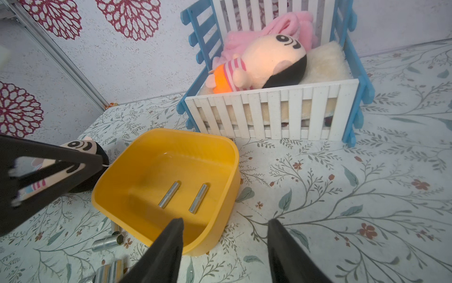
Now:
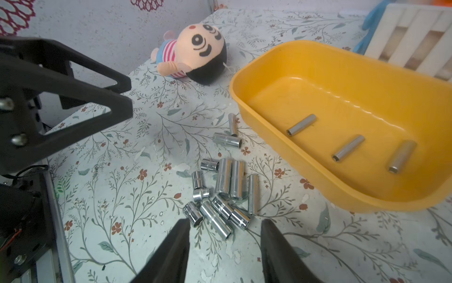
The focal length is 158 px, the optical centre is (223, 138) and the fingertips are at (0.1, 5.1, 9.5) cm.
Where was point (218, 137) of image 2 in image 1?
[97, 246]
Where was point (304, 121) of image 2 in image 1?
[170, 190]
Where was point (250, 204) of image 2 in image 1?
out of view
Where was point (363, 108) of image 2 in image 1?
[207, 160]
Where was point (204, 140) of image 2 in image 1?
[88, 254]
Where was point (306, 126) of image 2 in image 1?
[173, 193]
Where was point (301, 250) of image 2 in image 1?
out of view
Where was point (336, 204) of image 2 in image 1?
[195, 254]
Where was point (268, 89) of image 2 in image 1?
[145, 171]
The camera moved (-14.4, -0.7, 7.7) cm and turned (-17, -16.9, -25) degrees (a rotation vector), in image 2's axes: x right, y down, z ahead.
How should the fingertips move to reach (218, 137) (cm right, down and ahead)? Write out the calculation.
In image 1: (97, 246)
Lens distortion: small
Corrected for the turn = (97, 246) rotated by (17, 16.9, 25) degrees = (151, 140)
Disparity in x = 151 - 218 = -67 px
Pixels from centre = 151 - 223 = -72 px
Depth = (focal length * move right - pixels from centre * move ahead) / disparity = (158 * (-14.4) - (-72) * 7.7) / (-67) = (-2275.2 - (-554.4)) / (-67) = -1720.8 / (-67) = 25.7 cm
Right of the camera = (x - centre x) * depth / focal length = (218 - 223) * 25.7 / 158 = -0.8 cm
Down from the camera = (y - centre y) * depth / focal length = (137 - 138) * 25.7 / 158 = -0.2 cm
From the fingertips = (right, down, depth) - fingertips = (-0.8, -0.2, 25.7) - (0.1, 5.1, 9.5) = (-0.9, -5.3, 16.2) cm
Between the fingers? no
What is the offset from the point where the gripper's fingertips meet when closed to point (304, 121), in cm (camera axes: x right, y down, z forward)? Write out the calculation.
In image 1: (170, 190)
Lens distortion: small
Corrected for the turn = (170, 190) rotated by (17, 16.9, 25) degrees = (213, 126)
Disparity in x = 213 - 304 = -91 px
Pixels from centre = 213 - 223 = -10 px
Depth = (focal length * move right - pixels from centre * move ahead) / disparity = (158 * (-14.4) - (-10) * 7.7) / (-91) = (-2275.2 - (-77)) / (-91) = -2198.2 / (-91) = 24.2 cm
Right of the camera = (x - centre x) * depth / focal length = (304 - 223) * 24.2 / 158 = 12.4 cm
Down from the camera = (y - centre y) * depth / focal length = (121 - 138) * 24.2 / 158 = -2.6 cm
From the fingertips = (right, down, depth) - fingertips = (12.4, -2.6, 24.2) - (0.1, 5.1, 9.5) = (12.3, -7.7, 14.7) cm
Between the fingers? no
